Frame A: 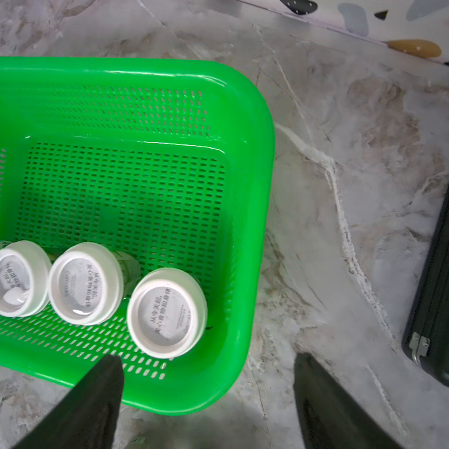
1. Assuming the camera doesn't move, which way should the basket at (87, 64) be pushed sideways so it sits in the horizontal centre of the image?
Right
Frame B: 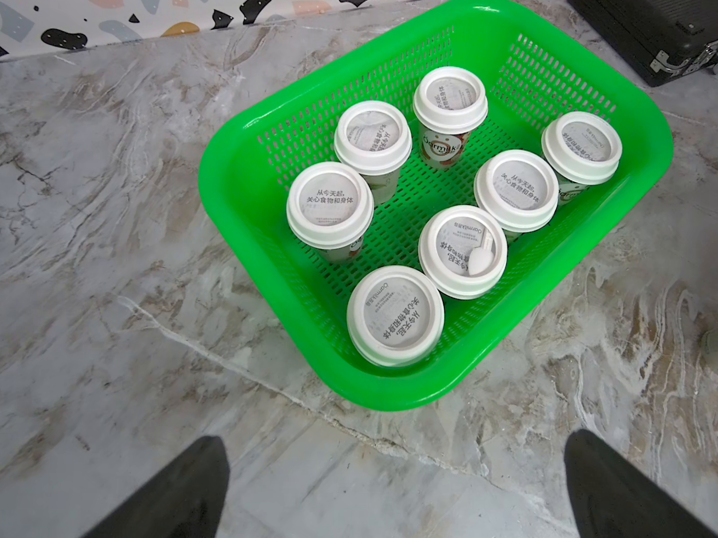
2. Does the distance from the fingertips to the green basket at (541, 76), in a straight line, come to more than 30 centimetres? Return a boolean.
True
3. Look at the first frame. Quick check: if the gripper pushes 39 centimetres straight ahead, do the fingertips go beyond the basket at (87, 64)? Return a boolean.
True
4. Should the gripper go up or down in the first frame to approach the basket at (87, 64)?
Up
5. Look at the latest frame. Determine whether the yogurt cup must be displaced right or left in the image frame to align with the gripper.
Right
